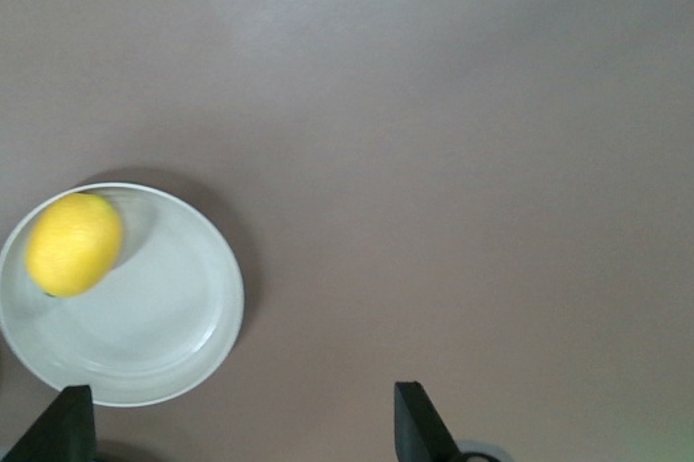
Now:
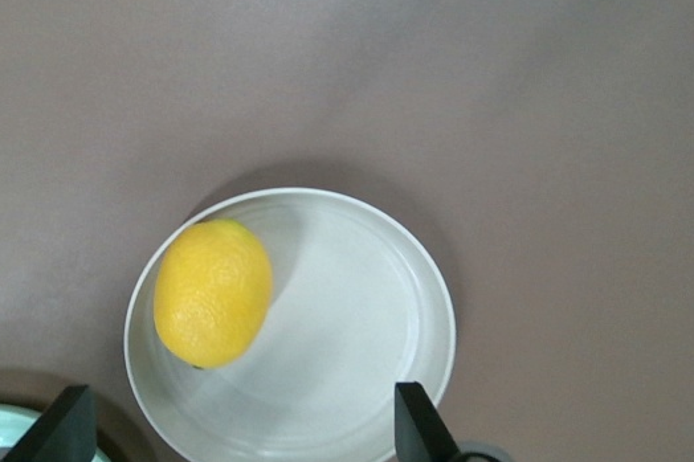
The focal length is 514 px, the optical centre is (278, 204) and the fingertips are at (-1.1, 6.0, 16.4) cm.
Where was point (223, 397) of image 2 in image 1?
[64, 323]
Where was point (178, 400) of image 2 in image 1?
[28, 316]
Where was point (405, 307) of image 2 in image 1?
[214, 295]
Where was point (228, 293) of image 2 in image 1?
[80, 246]
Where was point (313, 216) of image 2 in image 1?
[166, 213]
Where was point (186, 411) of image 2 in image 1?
[32, 326]
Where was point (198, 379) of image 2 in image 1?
[47, 303]
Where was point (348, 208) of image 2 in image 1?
[192, 216]
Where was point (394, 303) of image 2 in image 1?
[207, 290]
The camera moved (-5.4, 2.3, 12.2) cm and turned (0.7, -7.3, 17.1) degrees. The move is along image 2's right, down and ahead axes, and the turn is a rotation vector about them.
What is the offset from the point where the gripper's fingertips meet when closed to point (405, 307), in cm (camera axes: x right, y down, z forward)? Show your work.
In image 1: (214, 295)
Lens distortion: small
With the camera's turn undone = (214, 295) rotated by (-0.7, 7.3, -17.1) degrees = (309, 306)
Disparity in x = 309 − 405 = -96 px
Pixels from centre = 309 − 278 = 31 px
Depth = (focal length × move right − pixels from centre × move ahead) ÷ disparity = (514 × (-5.4) − 31 × 12.2) ÷ (-96) = (-2775.6 − 378.2) ÷ (-96) = -3153.8 ÷ (-96) = 32.9 cm
Right of the camera = (x − centre x) × depth ÷ focal length = (405 − 278) × 32.9 ÷ 514 = 8.1 cm
Down from the camera = (y − centre y) × depth ÷ focal length = (307 − 204) × 32.9 ÷ 514 = 6.6 cm
Offset = (right, down, depth) − fingertips = (8.1, 6.6, 32.9) − (-1.1, 6.0, 16.4) = (9.2, 0.6, 16.5) cm
Between the fingers? no
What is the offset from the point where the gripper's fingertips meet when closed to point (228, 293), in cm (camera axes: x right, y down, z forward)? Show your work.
In image 1: (80, 246)
Lens distortion: small
With the camera's turn undone = (80, 246) rotated by (-0.7, 7.3, -17.1) degrees = (172, 295)
Disparity in x = 172 − 228 = -56 px
Pixels from centre = 172 − 278 = -106 px
Depth = (focal length × move right − pixels from centre × move ahead) ÷ disparity = (514 × (-5.4) − (-106) × 12.2) ÷ (-56) = (-2775.6 − (-1293.2)) ÷ (-56) = -1482.4 ÷ (-56) = 26.5 cm
Right of the camera = (x − centre x) × depth ÷ focal length = (228 − 278) × 26.5 ÷ 514 = -2.6 cm
Down from the camera = (y − centre y) × depth ÷ focal length = (293 − 204) × 26.5 ÷ 514 = 4.6 cm
Offset = (right, down, depth) − fingertips = (-2.6, 4.6, 26.5) − (-1.1, 6.0, 16.4) = (-1.5, -1.4, 10.1) cm
Between the fingers? no
